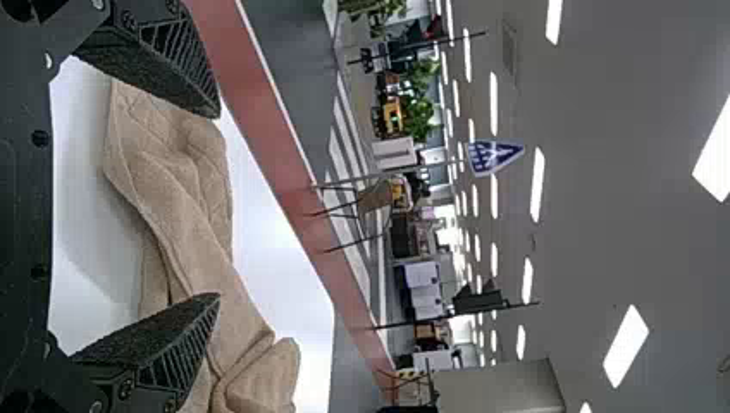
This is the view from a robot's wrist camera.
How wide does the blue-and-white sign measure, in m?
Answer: 0.40 metres.
